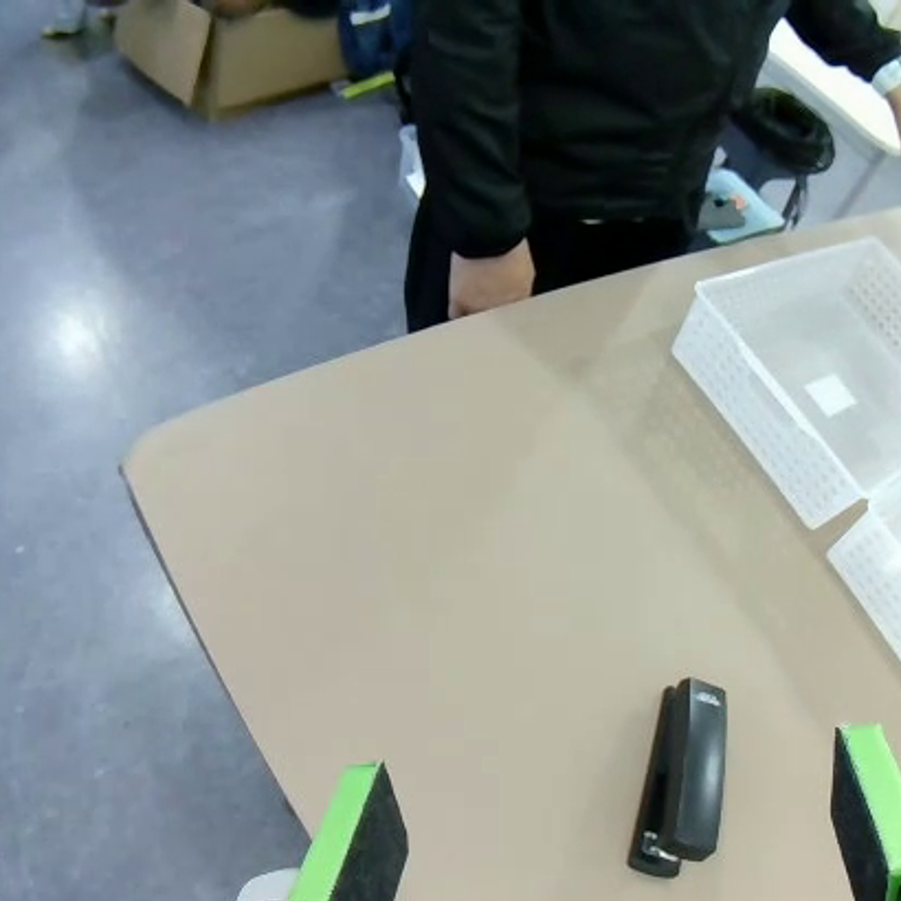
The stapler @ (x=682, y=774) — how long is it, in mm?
120 millimetres

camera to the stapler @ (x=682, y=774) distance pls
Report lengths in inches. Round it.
17 inches

